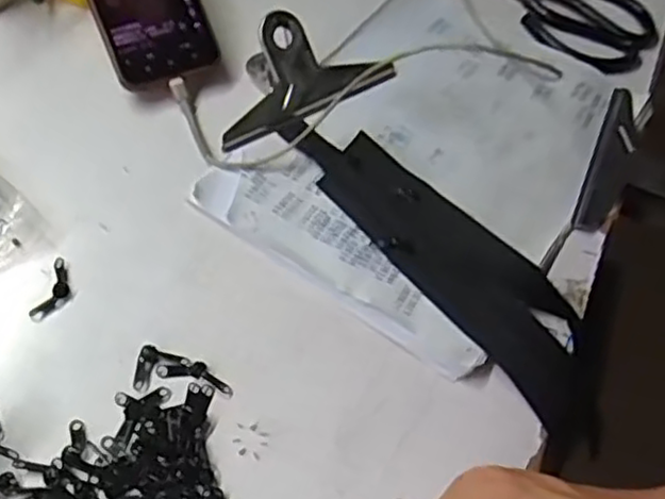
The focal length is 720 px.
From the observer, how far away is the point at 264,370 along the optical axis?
407 mm

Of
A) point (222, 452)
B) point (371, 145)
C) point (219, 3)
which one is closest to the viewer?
point (222, 452)

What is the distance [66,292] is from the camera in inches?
16.28

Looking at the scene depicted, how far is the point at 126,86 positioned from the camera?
506 mm

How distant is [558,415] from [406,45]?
1.045 feet

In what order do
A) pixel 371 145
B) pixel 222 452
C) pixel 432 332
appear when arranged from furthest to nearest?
pixel 371 145 → pixel 432 332 → pixel 222 452

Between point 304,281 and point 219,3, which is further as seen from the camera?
point 219,3

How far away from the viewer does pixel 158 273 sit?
1.425 feet

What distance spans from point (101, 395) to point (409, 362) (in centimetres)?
17.8

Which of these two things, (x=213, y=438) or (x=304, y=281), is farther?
(x=304, y=281)

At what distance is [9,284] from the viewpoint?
413mm

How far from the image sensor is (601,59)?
618 millimetres

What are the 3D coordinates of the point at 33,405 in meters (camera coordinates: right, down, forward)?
(-0.163, 0.085, 0.368)

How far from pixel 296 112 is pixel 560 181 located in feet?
0.618

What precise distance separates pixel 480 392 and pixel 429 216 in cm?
11.9

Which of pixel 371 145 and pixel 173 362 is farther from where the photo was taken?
pixel 371 145

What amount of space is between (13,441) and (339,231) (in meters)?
0.234

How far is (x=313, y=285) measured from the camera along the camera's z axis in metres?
0.440

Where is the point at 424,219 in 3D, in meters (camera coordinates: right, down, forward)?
(0.056, -0.017, 0.472)

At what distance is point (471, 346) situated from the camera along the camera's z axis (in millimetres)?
426

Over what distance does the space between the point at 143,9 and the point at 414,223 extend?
245 mm

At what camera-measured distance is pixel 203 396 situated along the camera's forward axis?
1.276ft

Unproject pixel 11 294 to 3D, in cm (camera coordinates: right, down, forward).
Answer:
(-19.2, 2.6, 41.0)
